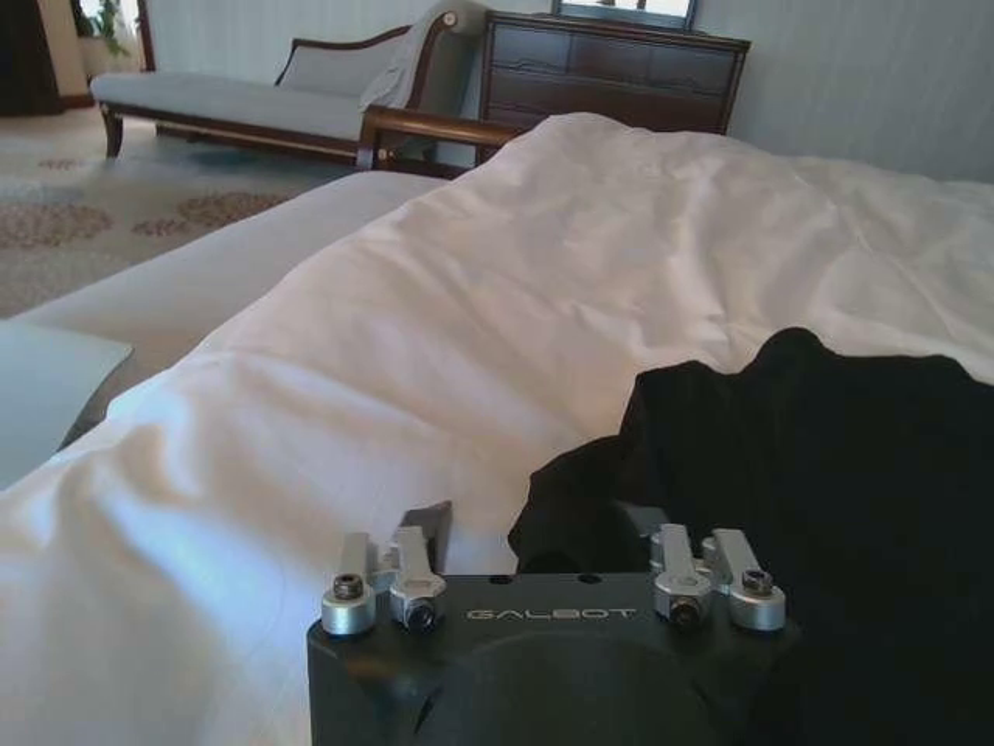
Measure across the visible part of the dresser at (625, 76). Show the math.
Actual span ≈ 108.9 cm
Opposite edges: (484, 67), (736, 84)
Span in the image = sqrt((736 - 484)^2 + (84 - 67)^2) = 253 px
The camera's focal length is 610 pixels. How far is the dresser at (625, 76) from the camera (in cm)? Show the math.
Depth = focal length * actual span / span in the image = 610 * 108.9 / 253 = 262.6 cm
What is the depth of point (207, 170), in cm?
299.4
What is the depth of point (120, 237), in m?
2.12
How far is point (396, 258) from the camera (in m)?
0.39
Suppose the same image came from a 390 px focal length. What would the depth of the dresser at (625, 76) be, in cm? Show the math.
Depth = focal length * actual span / span in the image = 390 * 108.9 / 253 = 167.9 cm
